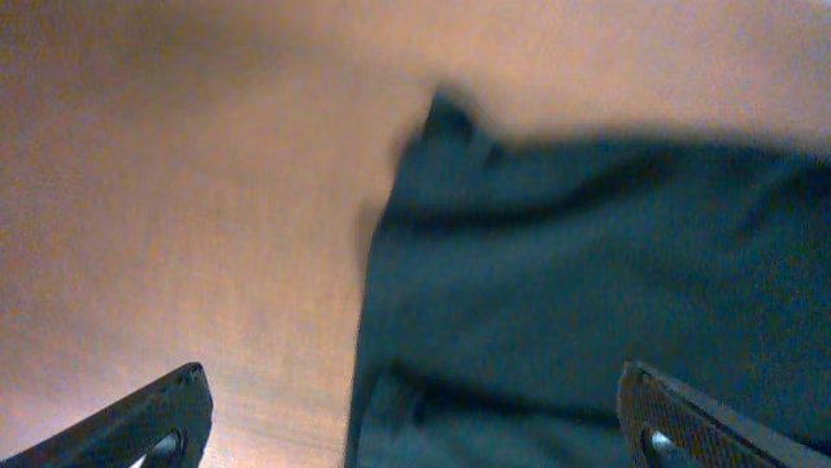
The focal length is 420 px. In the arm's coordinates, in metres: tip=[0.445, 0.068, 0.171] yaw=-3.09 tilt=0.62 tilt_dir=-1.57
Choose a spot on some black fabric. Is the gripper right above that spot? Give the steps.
Black fabric: pixel (573, 255)
Going straight down, the gripper lands at: (404, 332)
Error right in the image ~ 0.113 m
Error up in the image ~ 0.050 m
Image right, in the arm's axes = (cos(yaw), sin(yaw)) = (cos(-3.09), sin(-3.09)) = (-0.999, -0.052)
Image up, in the arm's axes = (-sin(yaw), cos(yaw)) = (0.052, -0.999)
Move = error right * image right + error up * image up = 0.113 * (-0.999, -0.052) + 0.050 * (0.052, -0.999) = (-0.110, -0.056) m
Goal = tip + move = (0.445, 0.068) + (-0.110, -0.056) = (0.335, 0.012) m
Distance to move = sqrt((-0.110)**2 + (-0.056)**2) = 0.123 m
Lined up (within 0.02 m)? 0.123 >= 0.02, so no
